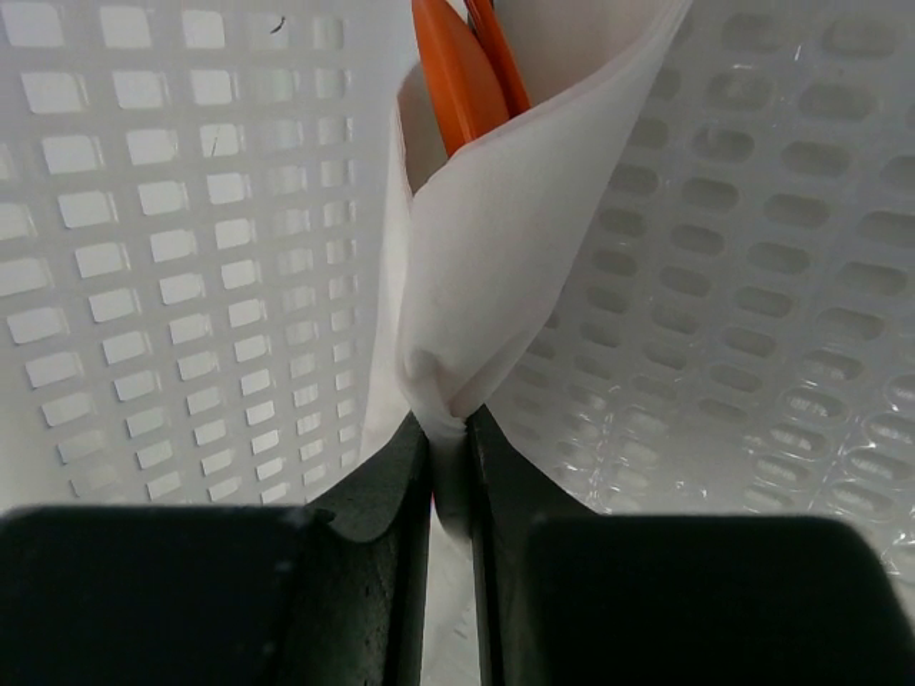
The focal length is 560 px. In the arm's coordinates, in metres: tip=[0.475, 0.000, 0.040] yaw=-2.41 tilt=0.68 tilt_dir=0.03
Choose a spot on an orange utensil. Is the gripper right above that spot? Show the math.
Orange utensil: at (461, 79)
Spot straight below the gripper: (488, 376)
Offset right in the image ≈ 0.009 m, after correcting for the viewing angle (in raw pixels, the point is left of the landing spot)
Offset up in the image ≈ 0.081 m
Image right, in the arm's axes = (cos(yaw), sin(yaw)) = (cos(-2.41), sin(-2.41)) = (-0.744, -0.668)
Image up, in the arm's axes = (-sin(yaw), cos(yaw)) = (0.668, -0.744)
Move = offset right * image right + offset up * image up = 0.009 * (-0.744, -0.668) + 0.081 * (0.668, -0.744) = (0.047, -0.066) m
Target = tip + move = (0.475, 0.000) + (0.047, -0.066) = (0.522, -0.066) m
Distance to move = sqrt(0.047^2 + (-0.066)^2) = 0.081 m
Lined up (within 0.02 m)? 0.081 >= 0.02, so no
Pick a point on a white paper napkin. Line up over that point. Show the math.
White paper napkin: at (501, 215)
Spot straight below the gripper: (488, 376)
Offset right in the image ≈ 0.021 m
Offset up in the image ≈ 0.058 m
Image right, in the arm's axes = (cos(yaw), sin(yaw)) = (cos(-2.41), sin(-2.41)) = (-0.744, -0.668)
Image up, in the arm's axes = (-sin(yaw), cos(yaw)) = (0.668, -0.744)
Move = offset right * image right + offset up * image up = 0.021 * (-0.744, -0.668) + 0.058 * (0.668, -0.744) = (0.023, -0.057) m
Target = tip + move = (0.475, 0.000) + (0.023, -0.057) = (0.498, -0.057) m
Distance to move = sqrt(0.023^2 + (-0.057)^2) = 0.061 m
Lined up to begin with (within 0.02 m)? 0.061 >= 0.02, so no
